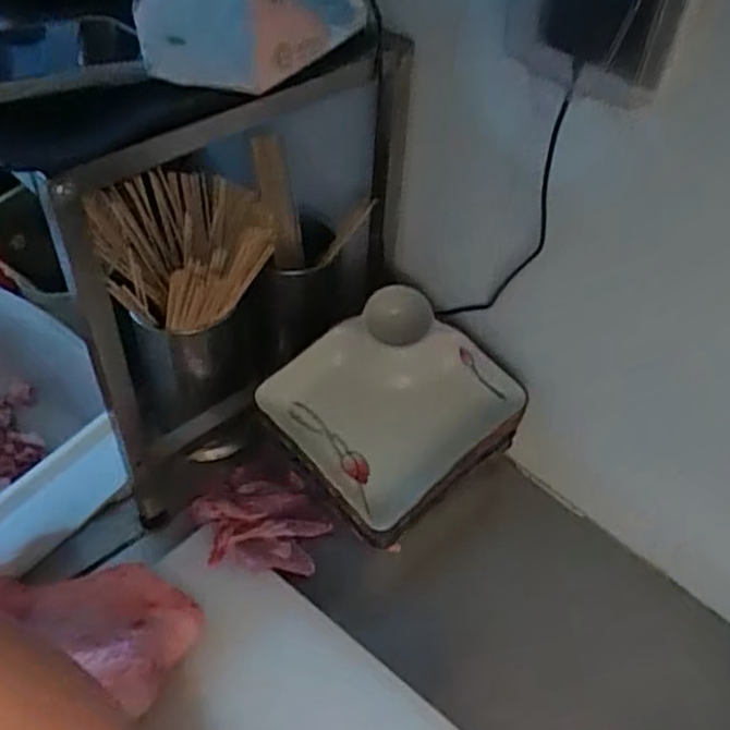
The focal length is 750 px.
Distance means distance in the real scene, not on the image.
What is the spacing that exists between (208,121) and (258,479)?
329 mm

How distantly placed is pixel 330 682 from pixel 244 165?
424 millimetres

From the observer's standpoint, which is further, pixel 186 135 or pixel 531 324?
pixel 531 324

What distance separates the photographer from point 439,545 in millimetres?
711

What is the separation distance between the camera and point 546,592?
2.268 feet

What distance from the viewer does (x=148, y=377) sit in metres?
0.697

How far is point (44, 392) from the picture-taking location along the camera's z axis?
0.722 m

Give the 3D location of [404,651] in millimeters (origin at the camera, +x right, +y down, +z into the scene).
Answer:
(37, 268, 700)

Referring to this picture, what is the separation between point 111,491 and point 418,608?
0.304m

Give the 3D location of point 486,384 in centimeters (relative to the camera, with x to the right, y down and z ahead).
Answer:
(10.6, 1.7, 65.3)

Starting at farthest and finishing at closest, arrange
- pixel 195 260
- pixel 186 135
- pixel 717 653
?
pixel 717 653 > pixel 195 260 > pixel 186 135

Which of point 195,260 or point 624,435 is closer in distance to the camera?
point 195,260

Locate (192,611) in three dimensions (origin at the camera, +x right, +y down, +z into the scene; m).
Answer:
(-0.134, 0.192, 0.580)

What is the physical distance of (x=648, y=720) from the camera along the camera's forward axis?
0.648 metres

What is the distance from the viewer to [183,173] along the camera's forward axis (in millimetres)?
644

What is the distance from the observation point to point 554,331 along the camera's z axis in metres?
0.634

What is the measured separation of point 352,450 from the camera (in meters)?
0.657

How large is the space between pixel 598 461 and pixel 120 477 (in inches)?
17.06

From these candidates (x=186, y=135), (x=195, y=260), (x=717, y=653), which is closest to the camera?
(x=186, y=135)

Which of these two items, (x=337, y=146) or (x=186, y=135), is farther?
(x=337, y=146)

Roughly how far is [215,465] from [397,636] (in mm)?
236

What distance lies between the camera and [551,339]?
2.092ft

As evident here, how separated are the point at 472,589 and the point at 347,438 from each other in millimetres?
192
